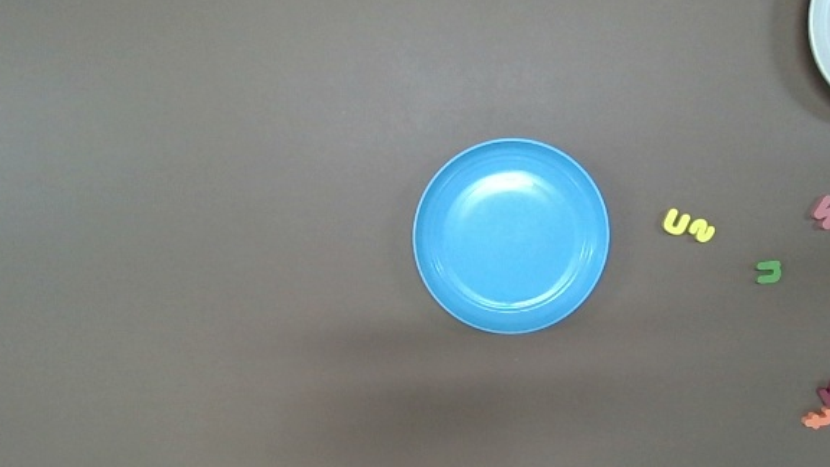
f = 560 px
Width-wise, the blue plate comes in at 195 millimeters.
